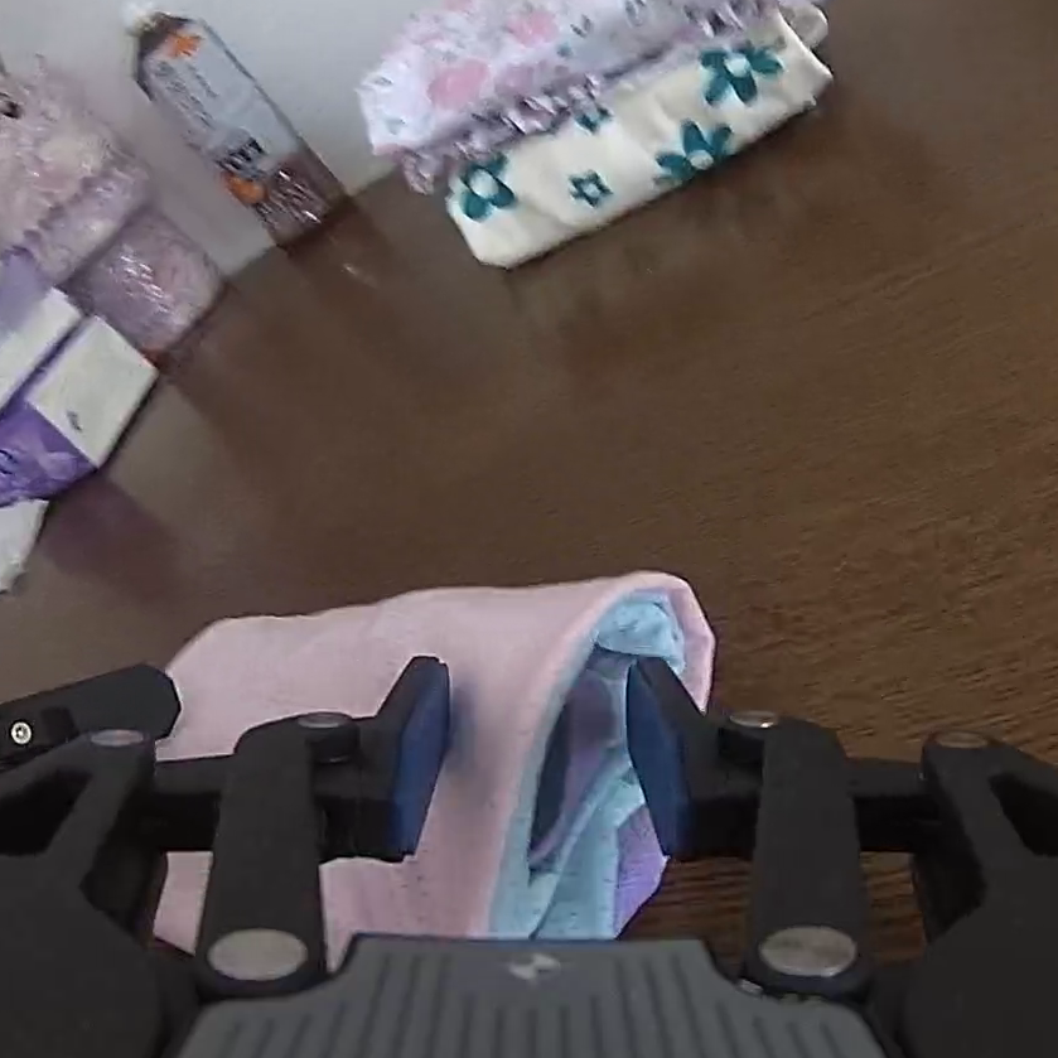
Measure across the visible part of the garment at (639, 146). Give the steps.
Actual span ~ 4.4 cm
Opposite edges: (610, 90), (665, 193)
Apparent span = sqrt((665 - 610)**2 + (193 - 90)**2) = 117 px
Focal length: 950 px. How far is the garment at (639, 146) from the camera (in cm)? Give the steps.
Distance = focal length * actual span / apparent span = 950 * 4.4 / 117 = 35.7 cm
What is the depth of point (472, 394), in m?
0.336
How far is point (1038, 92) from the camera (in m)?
0.257
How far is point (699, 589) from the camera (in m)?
0.210
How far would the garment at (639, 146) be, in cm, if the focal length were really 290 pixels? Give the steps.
Distance = focal length * actual span / apparent span = 290 * 4.4 / 117 = 10.9 cm
